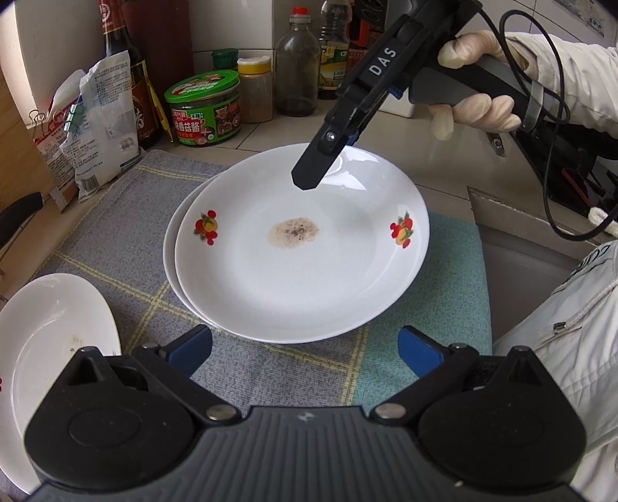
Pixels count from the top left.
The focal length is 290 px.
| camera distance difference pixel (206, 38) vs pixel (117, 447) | 12in |
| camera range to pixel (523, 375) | 3in |
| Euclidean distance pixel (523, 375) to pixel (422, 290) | 6in |
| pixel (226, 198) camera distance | 9in |
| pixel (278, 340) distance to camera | 6in |
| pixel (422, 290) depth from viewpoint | 9in |
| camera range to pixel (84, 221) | 10in |
